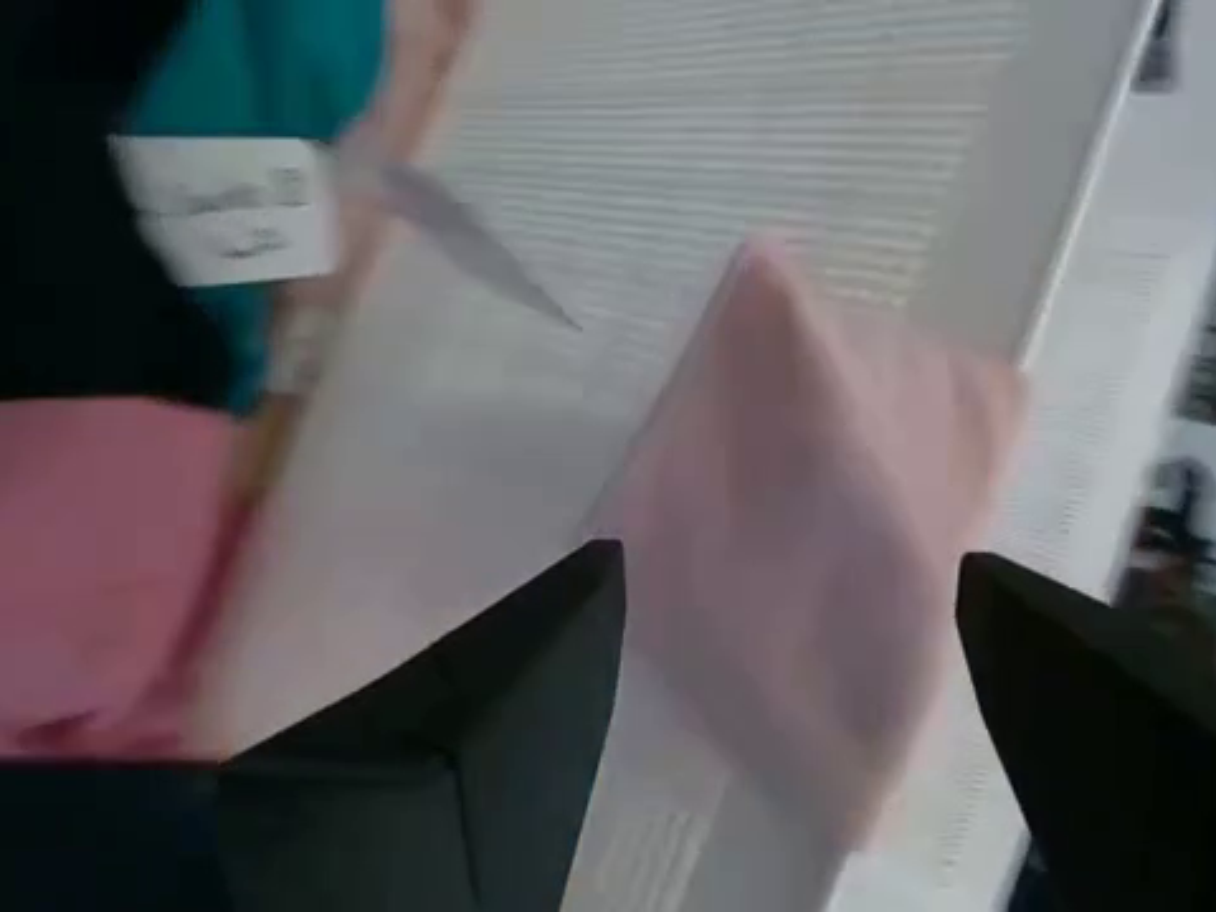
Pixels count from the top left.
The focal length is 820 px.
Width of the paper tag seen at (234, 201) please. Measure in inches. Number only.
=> 1.8
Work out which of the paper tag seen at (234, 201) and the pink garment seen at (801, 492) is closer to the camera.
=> pink garment
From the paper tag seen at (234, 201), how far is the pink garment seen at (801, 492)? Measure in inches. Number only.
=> 6.3
